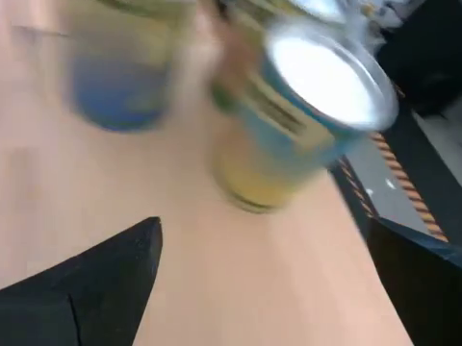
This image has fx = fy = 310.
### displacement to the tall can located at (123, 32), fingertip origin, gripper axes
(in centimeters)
6.3cm to the left, 6.7cm up and 5.8cm forward

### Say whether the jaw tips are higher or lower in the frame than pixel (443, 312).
higher

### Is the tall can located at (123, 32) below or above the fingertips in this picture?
above

